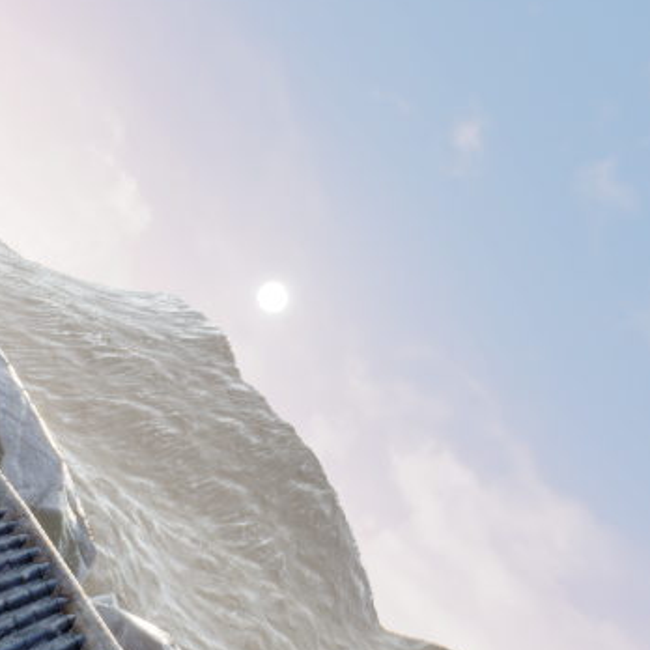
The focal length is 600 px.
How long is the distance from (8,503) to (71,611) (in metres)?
1.30

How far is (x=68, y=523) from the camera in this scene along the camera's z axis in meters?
22.4

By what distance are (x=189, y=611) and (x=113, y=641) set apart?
186 ft

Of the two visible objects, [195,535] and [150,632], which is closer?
[150,632]

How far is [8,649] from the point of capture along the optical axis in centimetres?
427

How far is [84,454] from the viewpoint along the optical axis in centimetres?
7535

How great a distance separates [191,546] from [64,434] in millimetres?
22999

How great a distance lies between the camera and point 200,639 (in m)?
48.3

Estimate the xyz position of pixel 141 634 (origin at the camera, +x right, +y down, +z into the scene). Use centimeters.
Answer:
(-786, 1314, 2400)

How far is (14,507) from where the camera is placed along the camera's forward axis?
17.7 ft

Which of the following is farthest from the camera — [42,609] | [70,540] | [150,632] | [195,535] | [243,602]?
[195,535]

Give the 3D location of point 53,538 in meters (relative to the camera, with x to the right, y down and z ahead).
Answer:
(-10.29, 8.11, 21.36)

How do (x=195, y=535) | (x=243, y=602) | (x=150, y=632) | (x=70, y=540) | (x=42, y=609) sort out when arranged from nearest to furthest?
1. (x=42, y=609)
2. (x=70, y=540)
3. (x=150, y=632)
4. (x=243, y=602)
5. (x=195, y=535)

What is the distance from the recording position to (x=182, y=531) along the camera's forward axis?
7420cm

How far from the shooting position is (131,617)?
80.9 feet

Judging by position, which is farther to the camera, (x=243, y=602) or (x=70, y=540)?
(x=243, y=602)

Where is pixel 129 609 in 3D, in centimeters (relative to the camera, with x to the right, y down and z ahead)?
(-1375, 1999, 3966)

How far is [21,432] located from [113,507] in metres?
36.7

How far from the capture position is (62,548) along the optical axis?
22.1 metres

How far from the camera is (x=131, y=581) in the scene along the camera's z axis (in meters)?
43.4

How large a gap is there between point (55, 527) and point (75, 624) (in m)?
19.1

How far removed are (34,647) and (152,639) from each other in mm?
22828

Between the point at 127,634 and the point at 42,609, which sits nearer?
the point at 42,609
